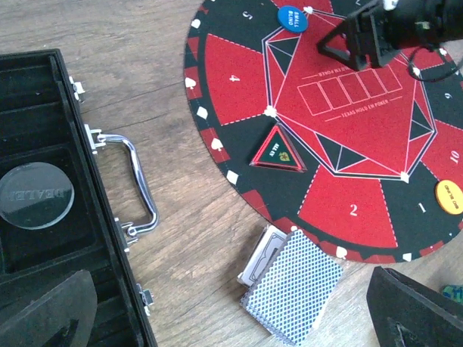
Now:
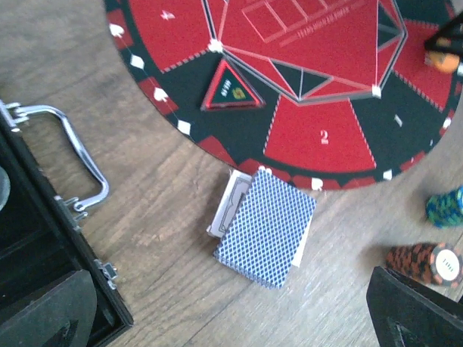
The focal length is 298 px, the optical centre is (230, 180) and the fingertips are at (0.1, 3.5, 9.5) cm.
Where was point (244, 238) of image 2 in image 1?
[273, 291]
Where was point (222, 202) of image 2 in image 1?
[256, 252]
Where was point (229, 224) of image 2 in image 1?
[260, 274]
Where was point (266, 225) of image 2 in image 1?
[295, 283]
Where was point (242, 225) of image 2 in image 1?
[273, 279]
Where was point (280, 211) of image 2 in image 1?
[309, 272]
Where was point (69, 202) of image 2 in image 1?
[125, 225]
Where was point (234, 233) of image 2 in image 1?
[265, 285]
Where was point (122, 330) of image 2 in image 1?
out of view
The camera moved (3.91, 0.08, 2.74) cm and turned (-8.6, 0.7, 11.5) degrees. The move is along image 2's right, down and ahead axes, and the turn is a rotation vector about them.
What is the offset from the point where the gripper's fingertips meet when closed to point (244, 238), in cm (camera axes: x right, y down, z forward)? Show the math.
Match in image 1: (273, 291)
Lens distortion: small
Without the rotation = (273, 291) rotated by (8.6, -0.7, -11.5) degrees = (284, 233)
Shift in x = 284 - 244 = 40 px
Pixels from centre = 284 - 230 = 54 px
Depth = (focal length × move right - pixels from centre × move ahead) / shift = (298 × 3.91 - 54 × 2.74) / 40 = (1165.18 - 147.96) / 40 = 1017.22 / 40 = 25.4 cm
Right of the camera = (x - centre x) × depth / focal length = (244 - 230) × 25.4 / 298 = 1.2 cm
Down from the camera = (y - centre y) × depth / focal length = (238 - 180) × 25.4 / 298 = 4.9 cm
Offset = (right, down, depth) - fingertips = (1.2, 4.9, 25.4) - (0.1, 3.5, 9.5) = (1.1, 1.4, 15.9) cm
Is that point where the fingertips would close? no
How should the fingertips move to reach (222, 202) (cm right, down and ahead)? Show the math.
Match in image 1: (256, 252)
Lens distortion: small
Without the rotation = (256, 252) rotated by (8.6, -0.7, -11.5) degrees = (261, 200)
Shift in x = 261 - 222 = 39 px
Pixels from centre = 261 - 230 = 31 px
Depth = (focal length × move right - pixels from centre × move ahead) / shift = (298 × 3.91 - 31 × 2.74) / 39 = (1165.18 - 84.94) / 39 = 1080.24 / 39 = 27.7 cm
Right of the camera = (x - centre x) × depth / focal length = (222 - 230) × 27.7 / 298 = -0.7 cm
Down from the camera = (y - centre y) × depth / focal length = (202 - 180) × 27.7 / 298 = 2.0 cm
Offset = (right, down, depth) - fingertips = (-0.7, 2.0, 27.7) - (0.1, 3.5, 9.5) = (-0.8, -1.5, 18.2) cm
Is that point where the fingertips would close? no
